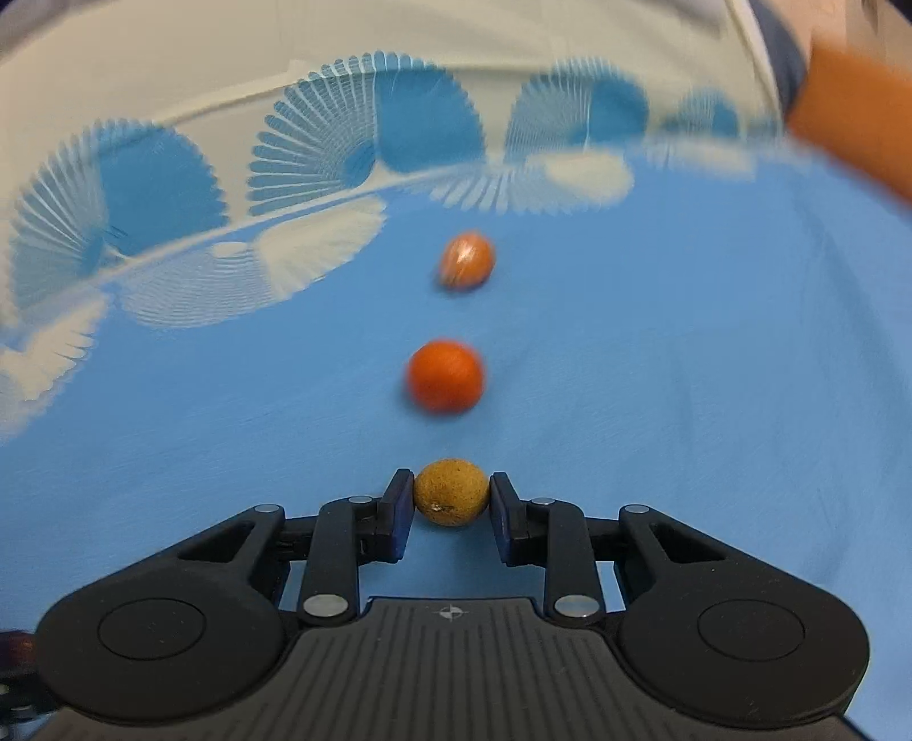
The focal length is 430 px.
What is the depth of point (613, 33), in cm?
43.6
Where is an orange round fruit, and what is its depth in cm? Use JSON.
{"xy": [445, 375], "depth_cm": 20.9}
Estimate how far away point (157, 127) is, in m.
0.29
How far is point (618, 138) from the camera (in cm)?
52.5
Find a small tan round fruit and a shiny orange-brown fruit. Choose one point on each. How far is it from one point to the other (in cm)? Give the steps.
Small tan round fruit: pixel (451, 491), depth ≈ 13.3 cm
Shiny orange-brown fruit: pixel (466, 259), depth ≈ 27.7 cm
Offset in the image plane ≈ 11.7 cm
Depth offset = 27.7 − 13.3 = 14.4 cm
Total distance = √(offset in the image plane² + depth offset²) = √(11.7² + 14.4²) = 18.6 cm
